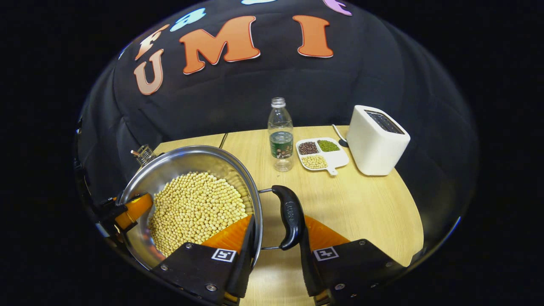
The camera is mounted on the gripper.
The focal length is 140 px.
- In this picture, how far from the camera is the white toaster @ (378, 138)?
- 24.6 centimetres.
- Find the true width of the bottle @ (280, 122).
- 5.4 centimetres.
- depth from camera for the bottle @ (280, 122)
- 28.6 centimetres.
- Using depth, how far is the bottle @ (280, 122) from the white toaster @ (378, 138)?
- 23.3 centimetres.
